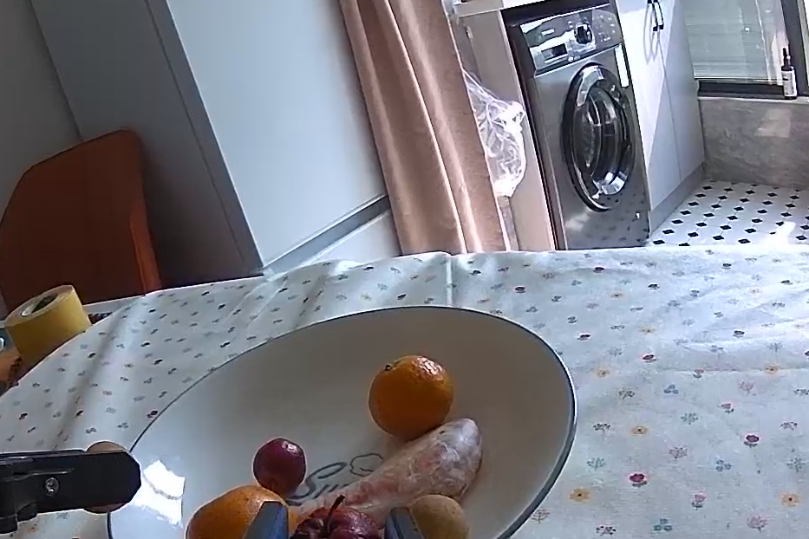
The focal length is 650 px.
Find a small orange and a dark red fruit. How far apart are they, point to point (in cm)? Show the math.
Small orange: pixel (410, 395), depth ≈ 29.1 cm
Dark red fruit: pixel (280, 465), depth ≈ 28.9 cm
Difference in the image plane ≈ 6.7 cm
Depth difference = 29.1 - 28.9 = 0.2 cm
Total distance = √(difference in the image plane² + depth difference²) = √(6.7² + 0.2²) = 6.7 cm
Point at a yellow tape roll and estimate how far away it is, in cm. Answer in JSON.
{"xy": [54, 317], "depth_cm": 56.1}
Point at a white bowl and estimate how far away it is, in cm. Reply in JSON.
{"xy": [300, 387], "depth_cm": 34.8}
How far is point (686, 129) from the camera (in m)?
2.145
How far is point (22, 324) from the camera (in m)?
0.556
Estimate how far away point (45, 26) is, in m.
1.174
